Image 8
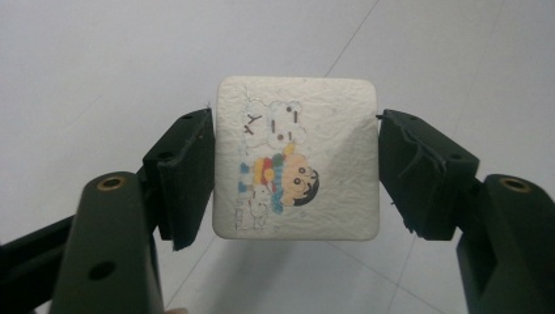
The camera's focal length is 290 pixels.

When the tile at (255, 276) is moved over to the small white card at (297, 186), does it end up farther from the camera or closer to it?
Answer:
Closer.
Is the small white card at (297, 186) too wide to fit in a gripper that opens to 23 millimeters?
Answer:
Yes.
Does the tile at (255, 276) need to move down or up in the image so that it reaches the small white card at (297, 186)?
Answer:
Up.
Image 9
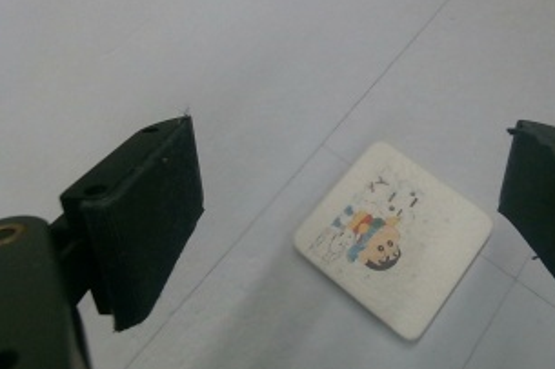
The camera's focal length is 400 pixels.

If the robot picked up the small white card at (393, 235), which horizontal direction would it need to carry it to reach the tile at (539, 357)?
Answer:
Right.
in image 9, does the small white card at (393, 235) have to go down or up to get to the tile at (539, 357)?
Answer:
Down.
